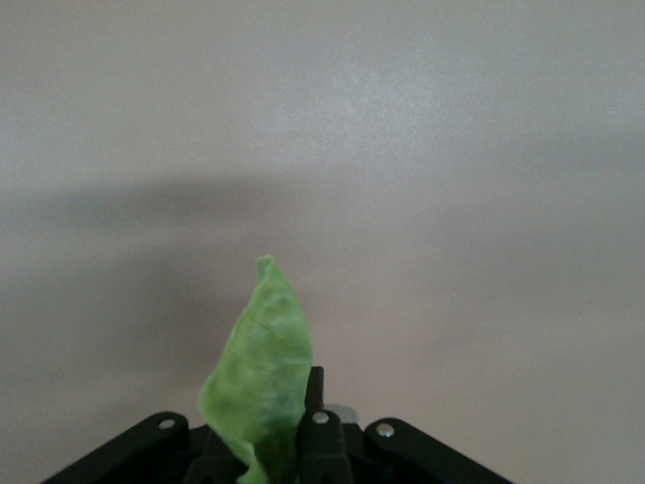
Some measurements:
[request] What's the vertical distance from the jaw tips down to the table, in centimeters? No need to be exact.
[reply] 15
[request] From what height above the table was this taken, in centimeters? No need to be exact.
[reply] 29
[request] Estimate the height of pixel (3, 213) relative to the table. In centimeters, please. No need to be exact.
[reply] 0
